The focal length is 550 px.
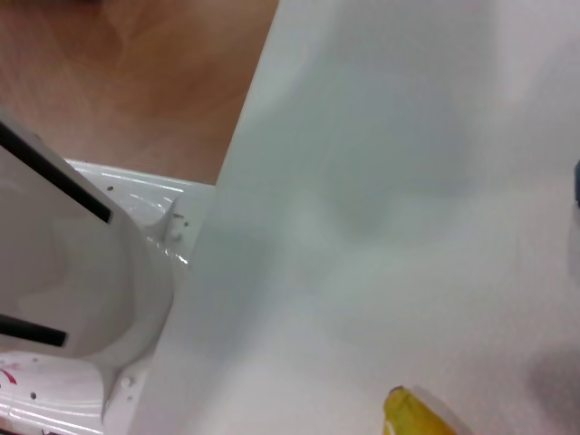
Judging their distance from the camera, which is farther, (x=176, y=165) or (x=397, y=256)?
(x=176, y=165)

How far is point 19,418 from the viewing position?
0.796 meters

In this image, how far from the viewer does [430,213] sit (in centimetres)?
25.4

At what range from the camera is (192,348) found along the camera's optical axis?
254 mm

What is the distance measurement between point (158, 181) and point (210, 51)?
1.645 feet

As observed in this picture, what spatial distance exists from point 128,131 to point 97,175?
0.383 metres

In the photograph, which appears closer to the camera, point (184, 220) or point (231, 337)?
point (231, 337)

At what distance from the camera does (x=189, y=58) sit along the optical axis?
1.376m

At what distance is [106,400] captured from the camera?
800 millimetres

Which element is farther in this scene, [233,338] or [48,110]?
[48,110]

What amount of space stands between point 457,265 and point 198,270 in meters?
0.121

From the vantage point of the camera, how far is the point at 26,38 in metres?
1.470

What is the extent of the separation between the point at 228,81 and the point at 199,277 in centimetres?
114.1

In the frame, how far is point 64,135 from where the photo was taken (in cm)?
136.5

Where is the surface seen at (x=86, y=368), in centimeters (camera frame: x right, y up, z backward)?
(-30.1, -21.5, -79.7)

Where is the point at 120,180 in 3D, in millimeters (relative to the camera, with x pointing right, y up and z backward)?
(-316, 69, -989)

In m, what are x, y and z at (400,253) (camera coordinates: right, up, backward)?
(0.048, -0.016, -0.251)

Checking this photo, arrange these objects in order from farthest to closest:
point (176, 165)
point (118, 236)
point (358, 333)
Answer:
1. point (176, 165)
2. point (118, 236)
3. point (358, 333)

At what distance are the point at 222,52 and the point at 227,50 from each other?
14mm

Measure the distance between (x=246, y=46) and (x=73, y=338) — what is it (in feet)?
2.899

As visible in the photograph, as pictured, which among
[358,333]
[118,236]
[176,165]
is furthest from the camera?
[176,165]

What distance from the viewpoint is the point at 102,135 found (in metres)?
1.351

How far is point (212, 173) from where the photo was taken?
1283 mm
